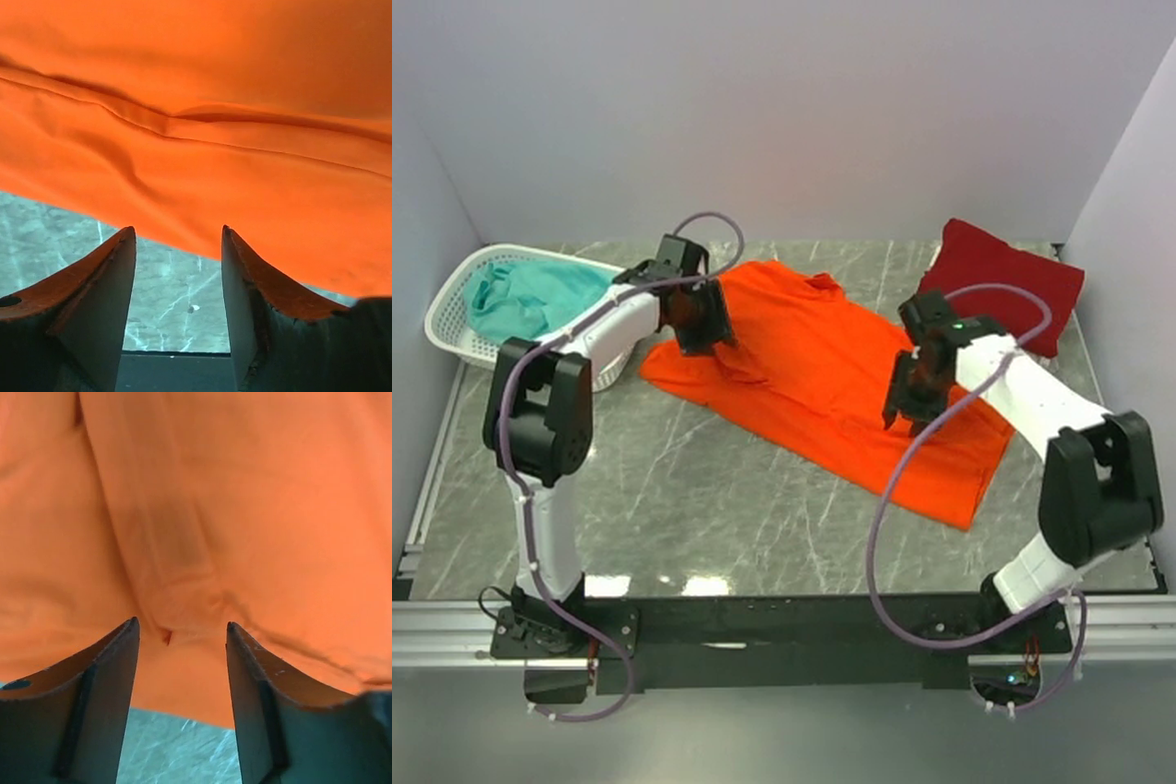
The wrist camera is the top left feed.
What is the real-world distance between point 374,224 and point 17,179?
0.227m

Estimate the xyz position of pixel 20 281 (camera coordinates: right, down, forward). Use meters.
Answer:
(-0.161, 0.079, 0.329)

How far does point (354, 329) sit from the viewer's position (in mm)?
36

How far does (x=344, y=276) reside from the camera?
0.241m

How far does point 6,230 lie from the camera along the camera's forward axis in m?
0.286

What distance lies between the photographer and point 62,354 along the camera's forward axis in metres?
0.068

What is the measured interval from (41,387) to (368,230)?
20.3cm

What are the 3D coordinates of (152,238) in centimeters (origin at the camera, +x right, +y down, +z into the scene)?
(-3.0, 2.9, 24.8)

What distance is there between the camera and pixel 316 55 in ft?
0.547

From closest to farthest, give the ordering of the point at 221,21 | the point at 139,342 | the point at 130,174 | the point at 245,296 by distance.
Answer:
the point at 245,296 < the point at 221,21 < the point at 130,174 < the point at 139,342

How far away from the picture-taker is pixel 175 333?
0.342 metres

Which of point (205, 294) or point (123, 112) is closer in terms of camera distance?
point (123, 112)

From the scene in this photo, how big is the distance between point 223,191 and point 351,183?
0.073m

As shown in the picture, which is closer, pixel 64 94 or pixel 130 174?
pixel 64 94

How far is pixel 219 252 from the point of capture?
0.809ft

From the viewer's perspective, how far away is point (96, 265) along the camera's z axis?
10.1 centimetres

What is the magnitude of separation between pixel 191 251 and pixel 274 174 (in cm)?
8.2

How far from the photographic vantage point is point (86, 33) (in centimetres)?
17.5

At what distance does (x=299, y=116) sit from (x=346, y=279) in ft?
0.396

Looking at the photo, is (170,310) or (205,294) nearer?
(205,294)

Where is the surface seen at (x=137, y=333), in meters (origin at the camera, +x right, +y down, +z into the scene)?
(-0.057, 0.134, 0.353)

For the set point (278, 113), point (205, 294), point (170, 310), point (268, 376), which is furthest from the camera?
point (170, 310)

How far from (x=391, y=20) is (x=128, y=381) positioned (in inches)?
16.70
